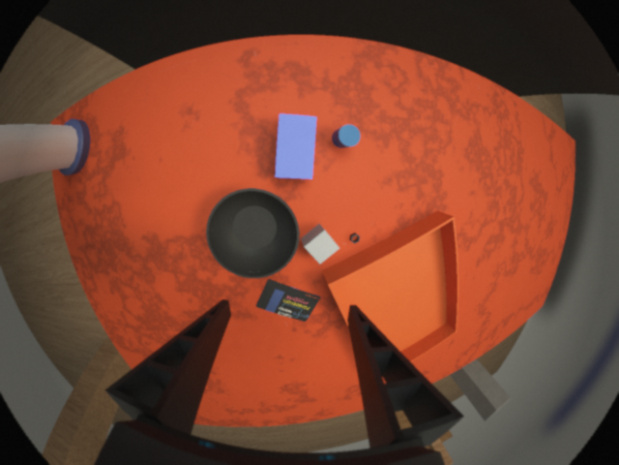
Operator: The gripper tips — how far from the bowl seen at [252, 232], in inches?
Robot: 6.1in
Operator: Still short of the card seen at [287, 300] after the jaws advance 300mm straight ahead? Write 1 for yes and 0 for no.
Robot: 0
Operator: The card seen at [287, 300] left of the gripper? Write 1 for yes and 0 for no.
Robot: 1
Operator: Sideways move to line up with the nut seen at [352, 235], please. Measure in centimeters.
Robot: 7.4cm right
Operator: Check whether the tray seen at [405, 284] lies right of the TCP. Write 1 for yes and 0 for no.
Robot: 1
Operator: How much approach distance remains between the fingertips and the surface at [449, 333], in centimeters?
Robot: 17.2cm
